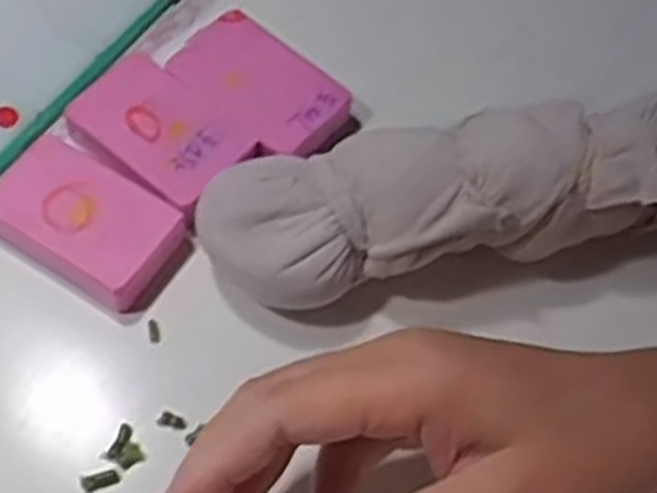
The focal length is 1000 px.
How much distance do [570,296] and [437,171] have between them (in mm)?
85

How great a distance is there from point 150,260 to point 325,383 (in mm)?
120

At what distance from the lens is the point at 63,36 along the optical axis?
1.391ft

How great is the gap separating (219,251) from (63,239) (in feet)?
0.196

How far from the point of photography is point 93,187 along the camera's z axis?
14.79 inches

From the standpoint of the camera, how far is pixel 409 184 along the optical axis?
35.5 centimetres

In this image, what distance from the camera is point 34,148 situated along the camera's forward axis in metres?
0.389

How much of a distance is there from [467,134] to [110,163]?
0.446 feet

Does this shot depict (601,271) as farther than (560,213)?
Yes

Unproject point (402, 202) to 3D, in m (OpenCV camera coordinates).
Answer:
(0.026, -0.015, 0.353)

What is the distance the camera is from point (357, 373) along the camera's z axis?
0.892 ft

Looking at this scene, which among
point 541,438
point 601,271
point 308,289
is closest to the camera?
point 541,438

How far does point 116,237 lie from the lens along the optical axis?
368mm

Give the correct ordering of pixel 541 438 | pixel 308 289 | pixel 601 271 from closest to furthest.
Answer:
pixel 541 438 < pixel 308 289 < pixel 601 271

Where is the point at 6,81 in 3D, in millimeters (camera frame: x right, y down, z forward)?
(-134, -69, 413)

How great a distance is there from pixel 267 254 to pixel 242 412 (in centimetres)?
8.6

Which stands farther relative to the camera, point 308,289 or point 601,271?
point 601,271

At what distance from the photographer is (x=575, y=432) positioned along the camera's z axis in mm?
263

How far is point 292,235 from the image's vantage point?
1.159 feet

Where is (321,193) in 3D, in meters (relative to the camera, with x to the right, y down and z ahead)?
(-0.003, -0.019, 0.356)

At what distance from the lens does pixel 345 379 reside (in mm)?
272

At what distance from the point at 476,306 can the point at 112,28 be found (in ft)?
0.640

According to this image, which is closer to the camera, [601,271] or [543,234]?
[543,234]
